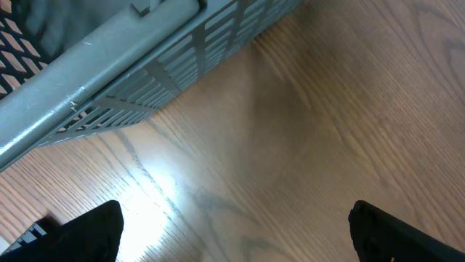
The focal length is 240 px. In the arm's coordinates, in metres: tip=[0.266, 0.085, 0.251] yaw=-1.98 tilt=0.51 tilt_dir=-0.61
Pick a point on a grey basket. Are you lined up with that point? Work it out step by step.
Grey basket: pixel (110, 79)
Going straight down, the gripper lands at: (213, 160)
Gap right in the image ≈ -0.045 m
Gap up in the image ≈ 0.050 m
Image right, in the arm's axes = (cos(yaw), sin(yaw)) = (cos(-1.98), sin(-1.98)) = (-0.398, -0.917)
Image up, in the arm's axes = (-sin(yaw), cos(yaw)) = (0.917, -0.398)
Move = gap right × image right + gap up × image up = -0.045 × (-0.398, -0.917) + 0.050 × (0.917, -0.398) = (0.064, 0.021) m
Target = tip + move = (0.266, 0.085) + (0.064, 0.021) = (0.330, 0.106) m
Length of the move = √(0.064² + 0.021²) = 0.067 m
Lined up (within 0.02 m)? 0.067 ≥ 0.02, so no
